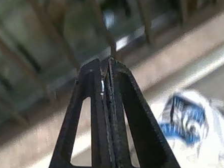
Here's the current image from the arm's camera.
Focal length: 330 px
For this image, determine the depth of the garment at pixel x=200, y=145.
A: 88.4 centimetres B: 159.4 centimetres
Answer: A
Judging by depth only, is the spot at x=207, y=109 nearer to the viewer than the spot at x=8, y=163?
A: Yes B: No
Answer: A
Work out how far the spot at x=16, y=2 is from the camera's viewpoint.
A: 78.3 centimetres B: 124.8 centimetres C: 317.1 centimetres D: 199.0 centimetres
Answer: A
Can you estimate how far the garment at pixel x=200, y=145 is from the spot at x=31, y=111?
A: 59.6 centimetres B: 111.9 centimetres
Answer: A
